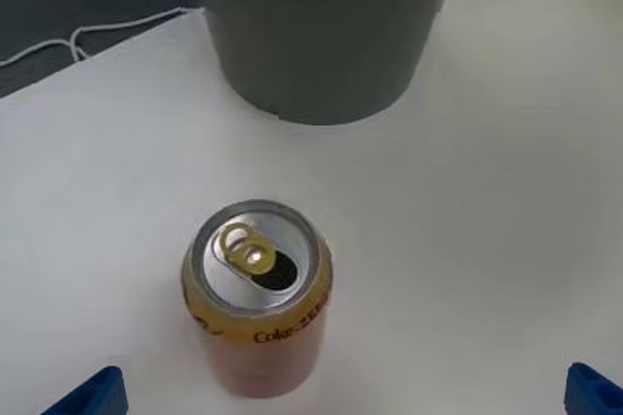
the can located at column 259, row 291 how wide My estimate is 6.0 cm.
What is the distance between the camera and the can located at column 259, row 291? Somewhere near 24.3 cm.
